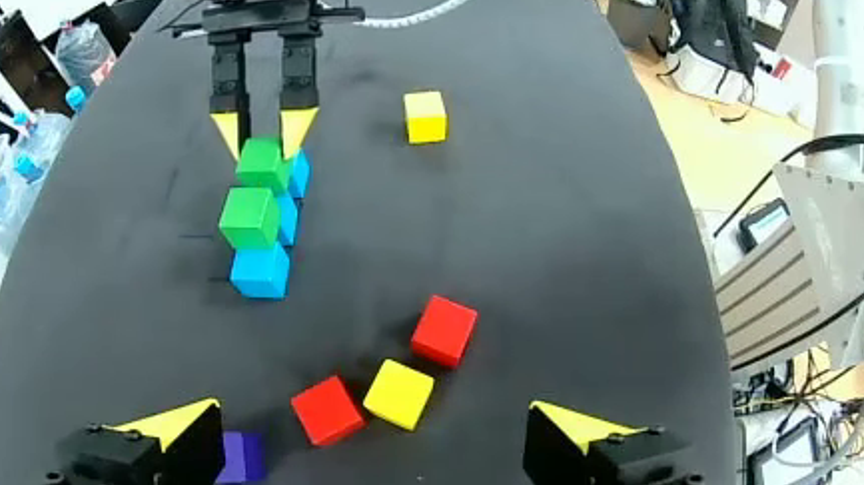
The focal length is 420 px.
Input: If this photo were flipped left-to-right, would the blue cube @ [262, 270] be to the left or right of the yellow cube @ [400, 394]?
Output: right
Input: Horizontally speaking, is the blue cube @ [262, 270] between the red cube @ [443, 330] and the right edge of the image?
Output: no
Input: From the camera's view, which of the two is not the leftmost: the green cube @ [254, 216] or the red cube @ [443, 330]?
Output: the red cube
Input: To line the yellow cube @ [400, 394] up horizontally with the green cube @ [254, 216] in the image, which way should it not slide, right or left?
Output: right
